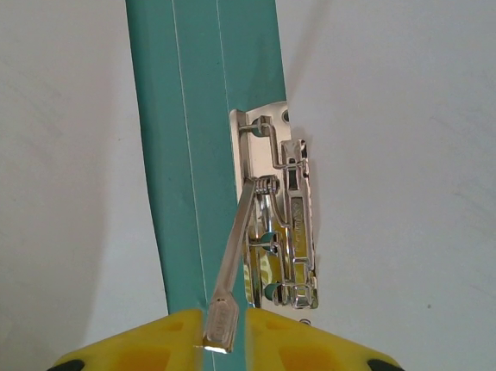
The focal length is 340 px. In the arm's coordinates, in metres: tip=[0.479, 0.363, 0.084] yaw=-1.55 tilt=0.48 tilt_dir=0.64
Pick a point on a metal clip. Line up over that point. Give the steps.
Metal clip: pixel (289, 218)
Where the gripper would land: (228, 319)
Error right in the picture ≈ 0.011 m
Error up in the picture ≈ 0.023 m
Picture right, in the arm's axes = (cos(yaw), sin(yaw)) = (cos(-1.55), sin(-1.55)) = (0.021, -1.000)
Picture up, in the arm's axes = (-sin(yaw), cos(yaw)) = (1.000, 0.021)
Move = error right * picture right + error up * picture up = 0.011 * (0.021, -1.000) + 0.023 * (1.000, 0.021) = (0.023, -0.011) m
Goal = tip + move = (0.479, 0.363) + (0.023, -0.011) = (0.502, 0.352) m
Distance to move = sqrt(0.023^2 + (-0.011)^2) = 0.025 m
Already lined up (within 0.02 m)? 0.025 >= 0.02, so no
